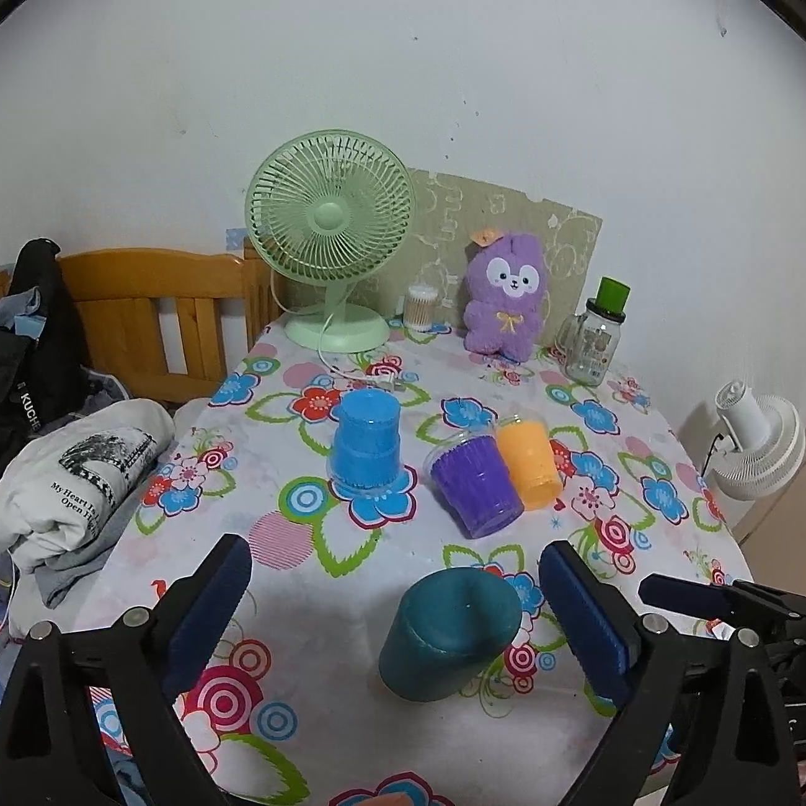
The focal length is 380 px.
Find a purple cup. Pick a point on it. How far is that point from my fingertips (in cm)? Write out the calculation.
Where the fingertips would meet: pixel (391, 532), depth ≈ 13.1 cm
Purple cup: pixel (475, 484), depth ≈ 31.8 cm
Ahead = object depth - fingertip depth = 31.8 - 13.1 = 18.7 cm
Right of the fingertips ≈ 7.1 cm
Down from the fingertips ≈ 0.9 cm
Straight-line distance = √(ahead² + right² + down²) = √(18.7² + 7.1² + 0.9²) = 20.0 cm
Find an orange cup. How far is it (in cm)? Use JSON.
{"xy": [531, 462], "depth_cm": 34.6}
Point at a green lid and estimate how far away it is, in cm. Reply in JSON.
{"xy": [613, 297], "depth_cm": 51.5}
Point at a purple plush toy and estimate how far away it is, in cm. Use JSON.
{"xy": [504, 294], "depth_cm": 57.7}
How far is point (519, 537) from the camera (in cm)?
34.1
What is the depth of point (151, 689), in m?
0.048
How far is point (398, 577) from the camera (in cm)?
29.6
